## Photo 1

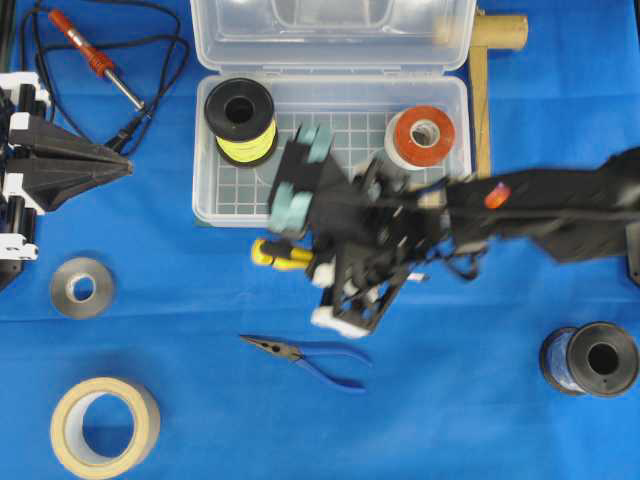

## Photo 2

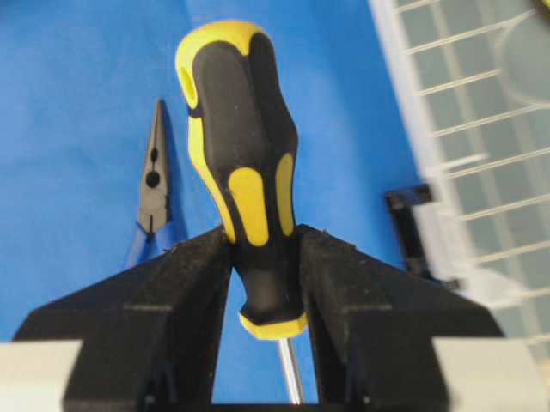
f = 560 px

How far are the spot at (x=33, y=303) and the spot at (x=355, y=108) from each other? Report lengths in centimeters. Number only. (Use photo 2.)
23.7

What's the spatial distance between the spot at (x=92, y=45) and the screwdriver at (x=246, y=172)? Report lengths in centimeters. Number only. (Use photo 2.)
25.7

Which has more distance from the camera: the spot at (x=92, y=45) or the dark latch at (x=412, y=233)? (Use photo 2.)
spot at (x=92, y=45)

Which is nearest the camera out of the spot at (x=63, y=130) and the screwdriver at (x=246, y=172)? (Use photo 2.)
screwdriver at (x=246, y=172)

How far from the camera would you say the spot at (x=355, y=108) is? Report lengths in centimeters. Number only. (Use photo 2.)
31.0

